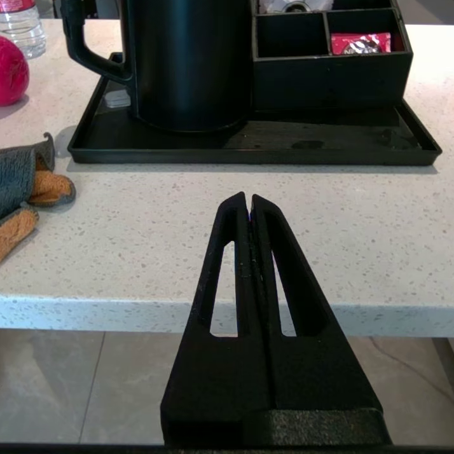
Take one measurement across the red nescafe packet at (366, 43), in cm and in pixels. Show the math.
Physical span ≈ 6.5 cm
Endpoints: (331, 44), (390, 43)
Span in pixels = sqrt((390 - 331)^2 + (44 - 43)^2) = 59 px
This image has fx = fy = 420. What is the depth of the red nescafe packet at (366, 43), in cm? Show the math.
Distance = focal length * physical span / span in pixels = 420 * 6.5 / 59 = 46.3 cm
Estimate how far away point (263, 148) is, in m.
0.426
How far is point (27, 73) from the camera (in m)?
0.475
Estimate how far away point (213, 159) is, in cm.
40.4
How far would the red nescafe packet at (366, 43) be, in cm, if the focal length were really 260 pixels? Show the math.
Distance = focal length * physical span / span in pixels = 260 * 6.5 / 59 = 28.6 cm
